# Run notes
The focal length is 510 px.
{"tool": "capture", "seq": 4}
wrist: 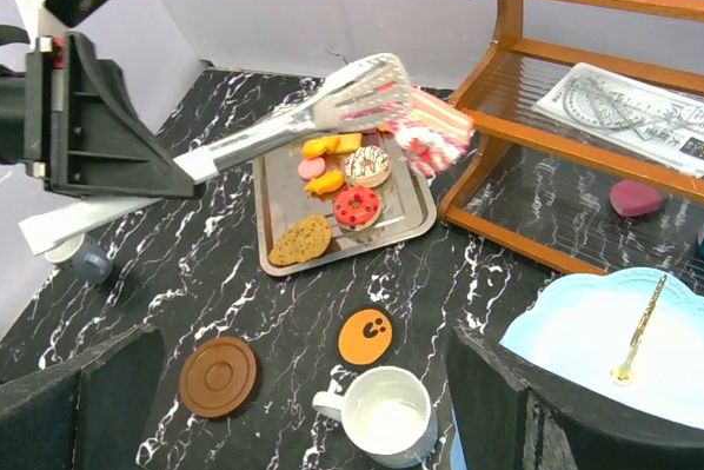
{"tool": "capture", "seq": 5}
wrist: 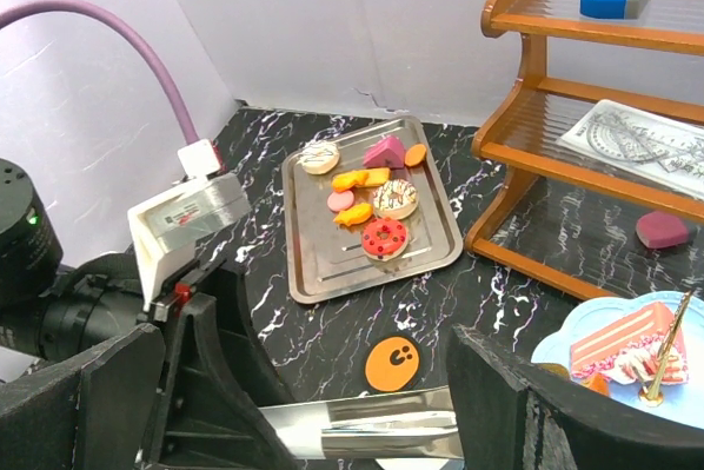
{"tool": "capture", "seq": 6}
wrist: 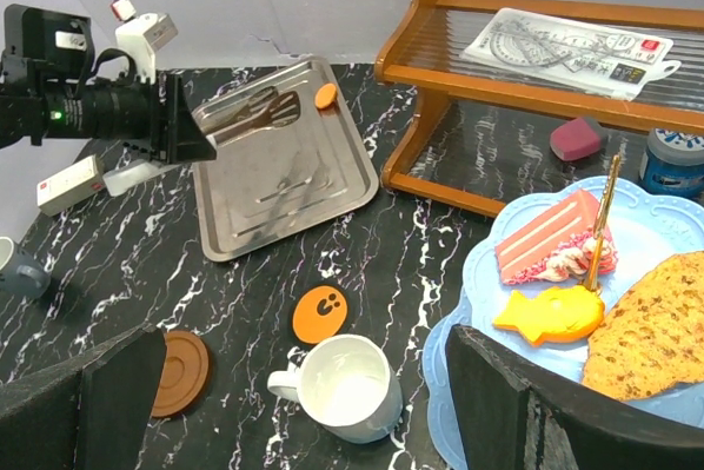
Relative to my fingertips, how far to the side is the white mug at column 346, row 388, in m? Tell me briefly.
Approximately 0.028 metres right.
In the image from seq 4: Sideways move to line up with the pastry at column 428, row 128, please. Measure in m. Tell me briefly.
Best guess: 0.081 metres right.
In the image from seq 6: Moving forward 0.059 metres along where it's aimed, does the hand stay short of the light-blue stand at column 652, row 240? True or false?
true
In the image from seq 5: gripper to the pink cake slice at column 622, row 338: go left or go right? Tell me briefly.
Easy: right.
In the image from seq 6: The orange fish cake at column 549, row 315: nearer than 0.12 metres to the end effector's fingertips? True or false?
false
